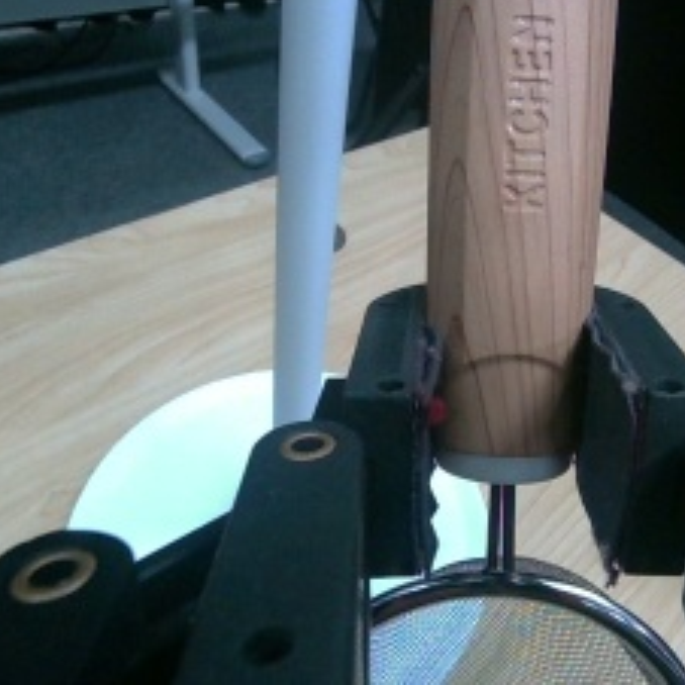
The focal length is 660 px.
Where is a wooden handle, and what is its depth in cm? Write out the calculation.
Location: (522, 31)
Opposite edges: (428, 214), (598, 221)
Span in the image = sqrt((598 - 428)**2 + (221 - 214)**2) = 170 px
Real span ~ 2.4 cm
Depth = focal length * real span / span in the image = 660 * 2.4 / 170 = 9.3 cm
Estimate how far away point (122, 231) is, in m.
0.48
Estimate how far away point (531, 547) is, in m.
0.36
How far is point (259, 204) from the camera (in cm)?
53.1
